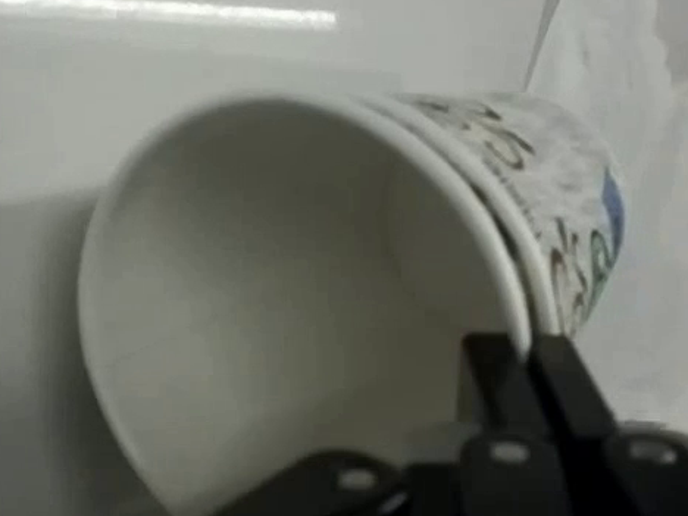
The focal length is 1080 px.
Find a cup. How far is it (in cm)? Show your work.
Position in the image: (330, 231)
Edge pixels: (82, 346), (620, 189)
Apparent span = √((620 - 82)² + (346 - 189)²) = 560 px
True span ≈ 11.9 cm
Distance = focal length · true span / apparent span = 1080 · 11.9 / 560 = 22.9 cm
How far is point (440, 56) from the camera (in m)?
0.29
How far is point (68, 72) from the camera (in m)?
0.21
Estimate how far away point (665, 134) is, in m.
0.41
